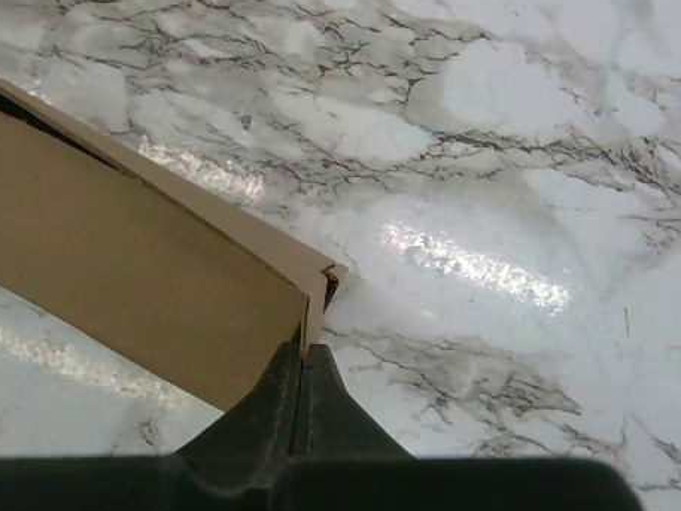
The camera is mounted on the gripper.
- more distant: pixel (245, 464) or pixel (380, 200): pixel (380, 200)
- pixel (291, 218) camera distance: 27 centimetres
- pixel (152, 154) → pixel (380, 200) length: 11 centimetres
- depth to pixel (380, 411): 27 centimetres
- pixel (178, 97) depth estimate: 27 centimetres
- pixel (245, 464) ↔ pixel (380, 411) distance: 21 centimetres
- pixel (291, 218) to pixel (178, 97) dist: 8 centimetres
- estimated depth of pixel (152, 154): 27 centimetres
